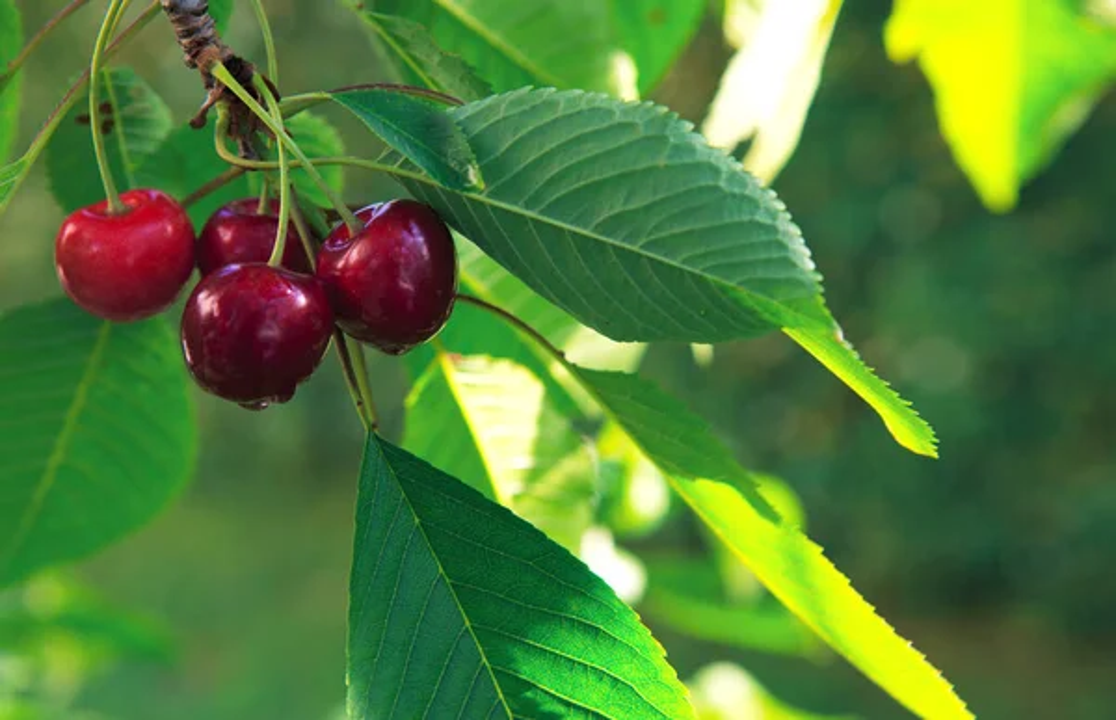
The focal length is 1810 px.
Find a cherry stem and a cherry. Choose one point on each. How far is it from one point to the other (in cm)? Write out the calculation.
Cherry stem: at (281, 181), depth ≈ 29.0 cm
Cherry: at (391, 276), depth ≈ 28.9 cm
Gap across the image ≈ 2.3 cm
Depth gap = 29.0 - 28.9 = 0.1 cm
Total distance = sqrt(gap across the image^2 + depth gap^2) = sqrt(2.3^2 + 0.1^2) = 2.3 cm
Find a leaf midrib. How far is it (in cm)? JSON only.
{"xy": [627, 248], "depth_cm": 27.7}
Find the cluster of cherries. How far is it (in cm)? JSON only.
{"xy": [255, 294], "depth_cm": 28.6}
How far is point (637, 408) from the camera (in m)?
0.34
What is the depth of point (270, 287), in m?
0.29
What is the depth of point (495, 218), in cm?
28.6
